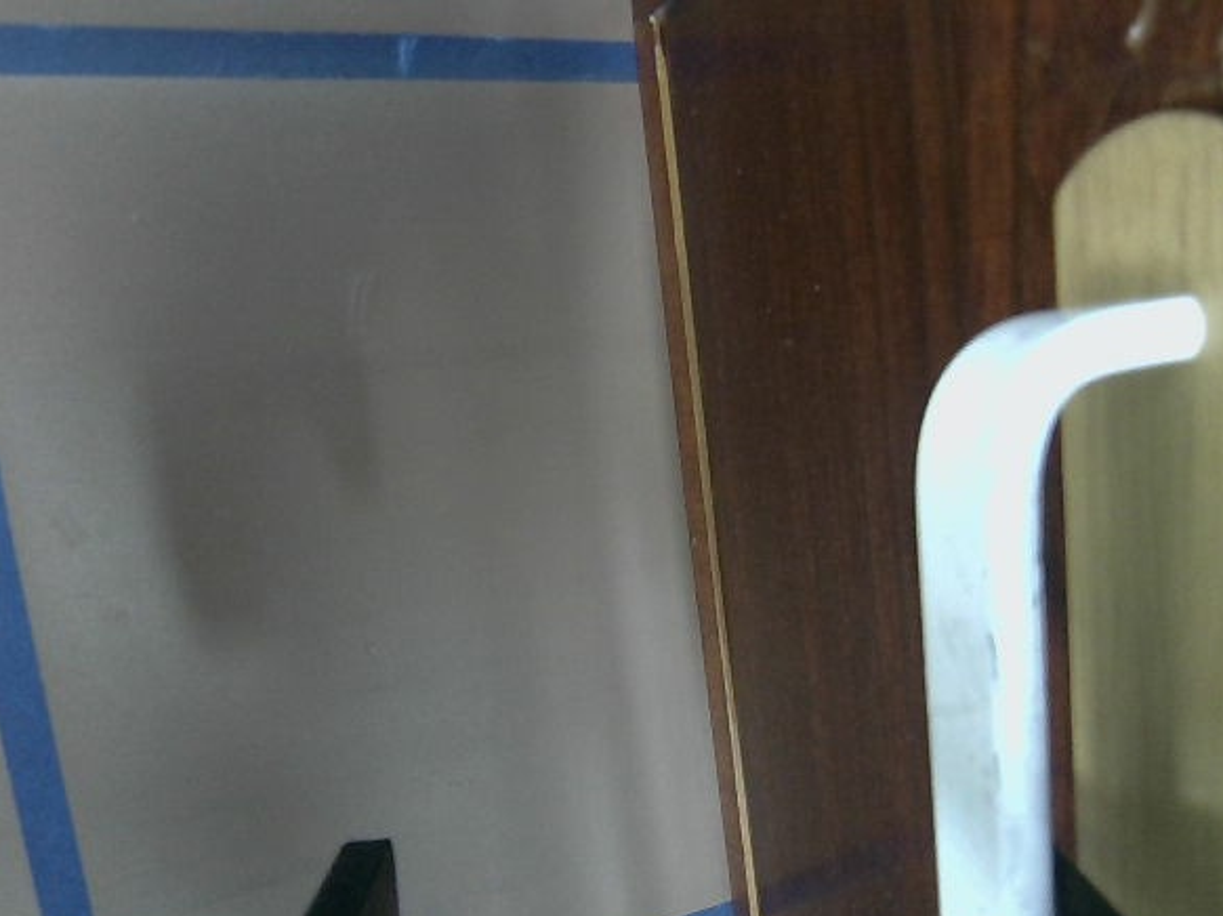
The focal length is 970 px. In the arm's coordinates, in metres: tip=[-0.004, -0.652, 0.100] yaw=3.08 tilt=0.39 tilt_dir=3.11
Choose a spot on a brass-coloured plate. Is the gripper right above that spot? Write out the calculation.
Brass-coloured plate: pixel (1173, 545)
Where the gripper would land: (509, 693)
Offset right in the picture ≈ 0.042 m
Offset up in the picture ≈ 0.055 m
Picture right, in the arm's axes = (cos(yaw), sin(yaw)) = (cos(3.08), sin(3.08)) = (-0.998, 0.062)
Picture up, in the arm's axes = (-sin(yaw), cos(yaw)) = (-0.062, -0.998)
Move = offset right · picture right + offset up · picture up = 0.042 · (-0.998, 0.062) + 0.055 · (-0.062, -0.998) = (-0.045, -0.052) m
Goal = tip + move = (-0.004, -0.652) + (-0.045, -0.052) = (-0.049, -0.704) m
Distance to move = √((-0.045)² + (-0.052)²) = 0.069 m
Lined up (within 0.02 m)? 0.069 ≥ 0.02, so no
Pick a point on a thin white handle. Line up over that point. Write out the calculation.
Thin white handle: pixel (988, 673)
Where the gripper would land: (509, 693)
Offset right in the picture ≈ 0.015 m
Offset up in the picture ≈ 0.042 m
Picture right, in the arm's axes = (cos(yaw), sin(yaw)) = (cos(3.08), sin(3.08)) = (-0.998, 0.062)
Picture up, in the arm's axes = (-sin(yaw), cos(yaw)) = (-0.062, -0.998)
Move = offset right · picture right + offset up · picture up = 0.015 · (-0.998, 0.062) + 0.042 · (-0.062, -0.998) = (-0.018, -0.041) m
Goal = tip + move = (-0.004, -0.652) + (-0.018, -0.041) = (-0.022, -0.693) m
Distance to move = √((-0.018)² + (-0.041)²) = 0.045 m
Lined up before the move (within 0.02 m)? 0.045 ≥ 0.02, so no
